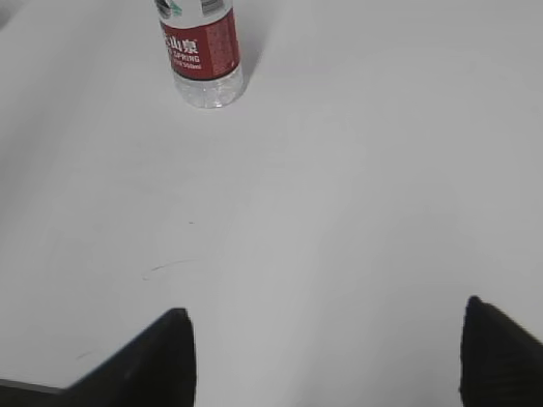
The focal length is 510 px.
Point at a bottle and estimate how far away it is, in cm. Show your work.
Position in the image: (199, 26)
Edge pixels: (170, 56), (237, 46)
Span in the image = √((237 − 170)² + (56 − 46)²) = 68 px
Real span ≈ 5.8 cm
Distance from the camera = focal length × real span ÷ span in the image = 510 × 5.8 ÷ 68 = 43.5 cm
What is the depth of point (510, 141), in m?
0.474
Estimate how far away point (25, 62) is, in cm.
51.4
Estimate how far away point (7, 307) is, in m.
0.362
